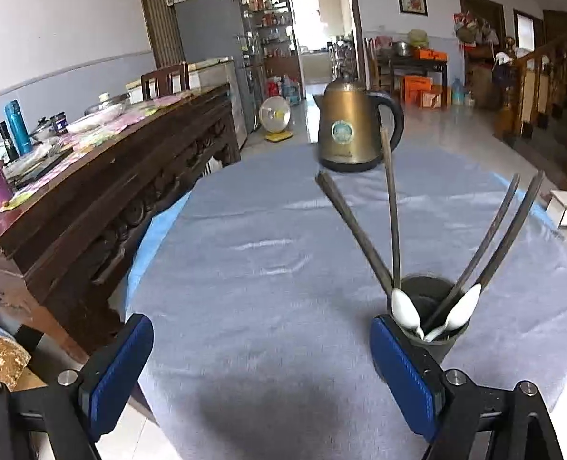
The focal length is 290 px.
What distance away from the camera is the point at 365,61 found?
3.828 meters

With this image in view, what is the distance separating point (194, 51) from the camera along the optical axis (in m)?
2.460

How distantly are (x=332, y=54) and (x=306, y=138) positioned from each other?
2.477 metres

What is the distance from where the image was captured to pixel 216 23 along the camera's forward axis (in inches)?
89.58

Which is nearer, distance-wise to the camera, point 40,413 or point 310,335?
point 40,413

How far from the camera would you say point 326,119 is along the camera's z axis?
62.1cm

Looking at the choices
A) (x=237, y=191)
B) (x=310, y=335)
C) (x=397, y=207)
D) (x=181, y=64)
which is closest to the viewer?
(x=310, y=335)

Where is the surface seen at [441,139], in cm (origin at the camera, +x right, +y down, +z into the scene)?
(153.6, -86.7, 243.7)

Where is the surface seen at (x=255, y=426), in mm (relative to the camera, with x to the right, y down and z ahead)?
(-24, 191, 236)

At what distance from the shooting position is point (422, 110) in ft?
11.077

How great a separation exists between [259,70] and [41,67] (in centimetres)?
285.5

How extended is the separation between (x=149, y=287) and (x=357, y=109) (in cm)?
54.0

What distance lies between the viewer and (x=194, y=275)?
1.387 feet

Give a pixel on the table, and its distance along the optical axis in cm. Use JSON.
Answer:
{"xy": [259, 244], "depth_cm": 47.1}

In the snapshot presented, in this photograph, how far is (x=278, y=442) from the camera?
8.71 inches

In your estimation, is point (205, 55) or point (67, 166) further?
point (205, 55)

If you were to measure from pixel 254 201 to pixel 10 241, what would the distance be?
0.445 meters

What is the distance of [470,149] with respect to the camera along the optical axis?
7.347ft
